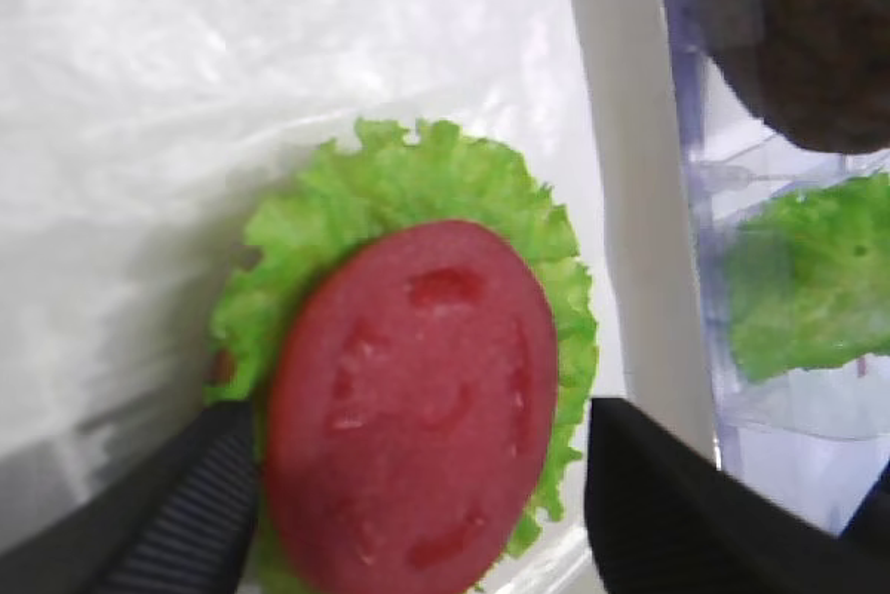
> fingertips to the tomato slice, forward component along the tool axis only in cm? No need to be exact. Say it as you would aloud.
Three centimetres.
